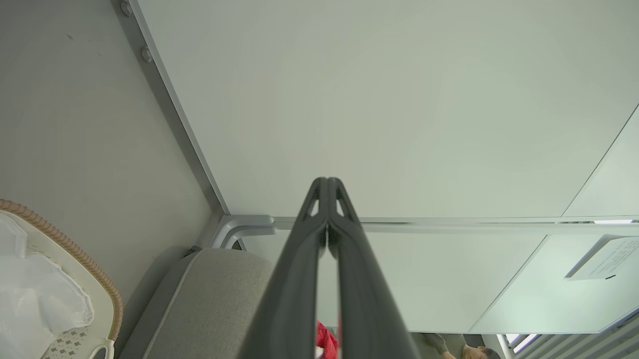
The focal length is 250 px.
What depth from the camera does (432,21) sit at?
460 mm

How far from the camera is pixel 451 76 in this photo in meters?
0.520

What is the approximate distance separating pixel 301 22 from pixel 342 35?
8.5 cm

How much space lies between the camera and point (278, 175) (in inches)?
29.48

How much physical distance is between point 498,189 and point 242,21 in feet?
2.611

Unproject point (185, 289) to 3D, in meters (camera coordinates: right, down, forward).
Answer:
(-0.308, 0.273, 0.550)

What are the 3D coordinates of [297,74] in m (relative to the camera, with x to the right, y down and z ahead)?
(-0.051, -0.219, 0.550)

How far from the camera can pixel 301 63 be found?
53.4 cm

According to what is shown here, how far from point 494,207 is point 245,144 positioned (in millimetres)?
778

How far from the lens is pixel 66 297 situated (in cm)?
34.2

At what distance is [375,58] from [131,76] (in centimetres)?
56.5

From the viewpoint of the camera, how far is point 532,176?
0.664m

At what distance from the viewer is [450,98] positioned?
551mm

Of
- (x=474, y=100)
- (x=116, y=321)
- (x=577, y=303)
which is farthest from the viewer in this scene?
(x=577, y=303)

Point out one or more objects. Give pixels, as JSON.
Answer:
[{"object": "person", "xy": [464, 349]}]

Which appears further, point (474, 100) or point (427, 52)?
point (474, 100)

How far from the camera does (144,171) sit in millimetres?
598

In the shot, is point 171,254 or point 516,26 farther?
point 171,254
